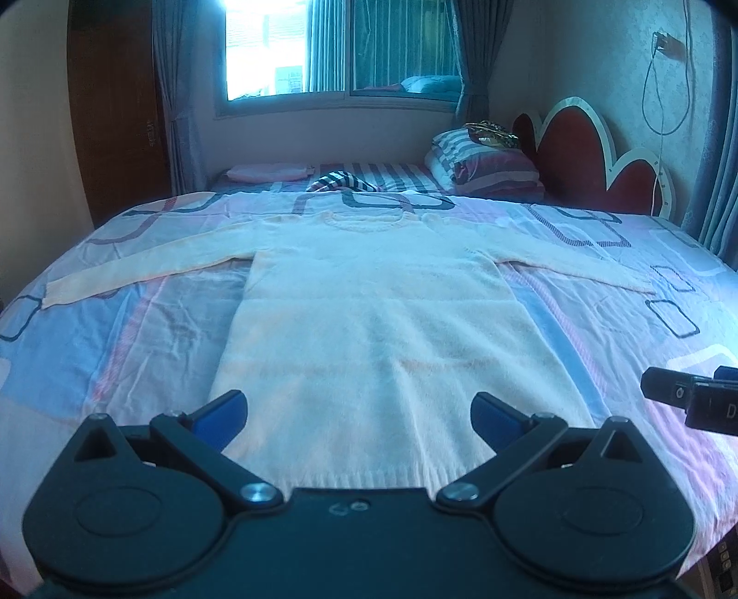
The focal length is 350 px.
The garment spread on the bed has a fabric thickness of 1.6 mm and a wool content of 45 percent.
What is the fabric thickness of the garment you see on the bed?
1.6 mm
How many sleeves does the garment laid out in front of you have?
Two
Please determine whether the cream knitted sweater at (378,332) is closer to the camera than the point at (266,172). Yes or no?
Yes.
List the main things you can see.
Sweater, patterned bed cover, striped bedding, headboard, window, curtains, brown door, gripper
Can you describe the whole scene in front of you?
A pale long-sleeved sweater is spread flat on a bed with a patterned cover, with its sleeves stretched out to both sides. Behind it are striped bedding, a red headboard with a white scalloped edge and a window with curtains. My dark gripper is at the bottom of the view.
